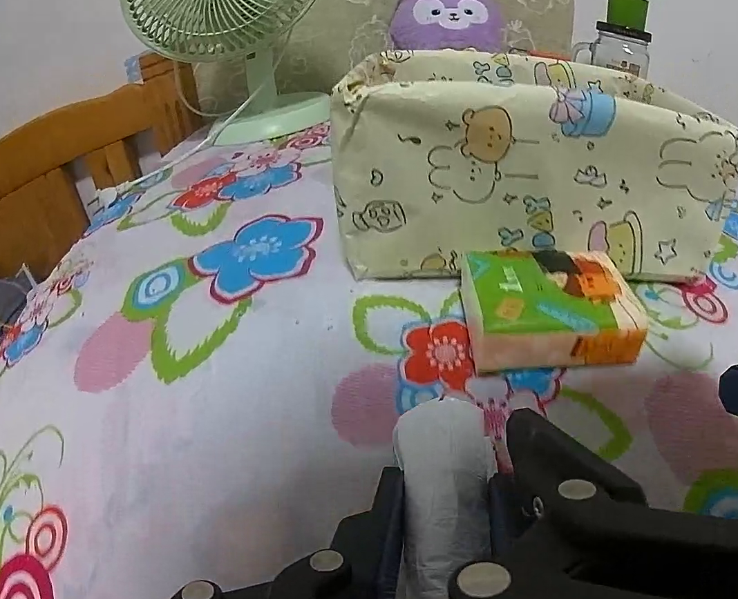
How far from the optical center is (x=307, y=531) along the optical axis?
0.400ft

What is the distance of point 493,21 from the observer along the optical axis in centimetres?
44.1

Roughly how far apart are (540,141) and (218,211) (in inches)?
9.60

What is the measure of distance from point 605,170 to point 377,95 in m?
0.101

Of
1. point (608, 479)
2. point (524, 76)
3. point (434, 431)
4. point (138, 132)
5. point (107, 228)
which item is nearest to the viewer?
point (608, 479)

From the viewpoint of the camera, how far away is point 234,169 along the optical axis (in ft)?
1.276

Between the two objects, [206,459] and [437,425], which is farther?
[206,459]

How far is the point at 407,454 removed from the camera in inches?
4.50

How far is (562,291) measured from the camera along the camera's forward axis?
0.520ft

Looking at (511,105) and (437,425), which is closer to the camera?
(437,425)

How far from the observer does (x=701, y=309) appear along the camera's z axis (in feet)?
0.590

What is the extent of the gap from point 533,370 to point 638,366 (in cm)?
5.0

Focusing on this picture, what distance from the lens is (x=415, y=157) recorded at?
0.166 meters

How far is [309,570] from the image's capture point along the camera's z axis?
70 mm

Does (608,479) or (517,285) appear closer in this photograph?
(608,479)

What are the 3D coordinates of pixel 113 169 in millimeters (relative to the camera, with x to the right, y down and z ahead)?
(-452, -243, 625)

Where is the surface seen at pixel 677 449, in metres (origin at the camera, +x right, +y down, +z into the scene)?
(0.116, 0.054, 0.122)

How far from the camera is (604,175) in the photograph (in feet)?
0.529

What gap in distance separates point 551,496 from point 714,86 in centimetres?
80.5

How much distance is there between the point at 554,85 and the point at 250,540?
32.6 cm

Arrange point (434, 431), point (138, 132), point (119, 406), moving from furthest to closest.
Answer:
1. point (138, 132)
2. point (119, 406)
3. point (434, 431)

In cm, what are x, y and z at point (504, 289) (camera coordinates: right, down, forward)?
(5.3, -0.5, 16.3)

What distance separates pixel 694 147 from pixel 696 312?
91mm
